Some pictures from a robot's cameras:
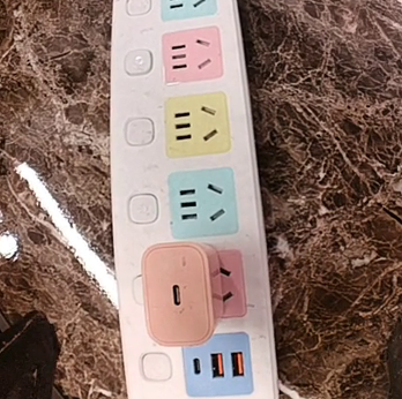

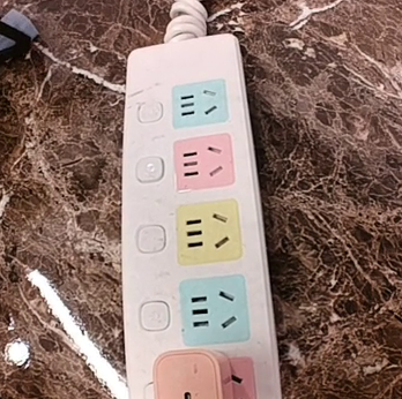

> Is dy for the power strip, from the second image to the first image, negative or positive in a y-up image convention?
positive
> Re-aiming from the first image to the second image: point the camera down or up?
up
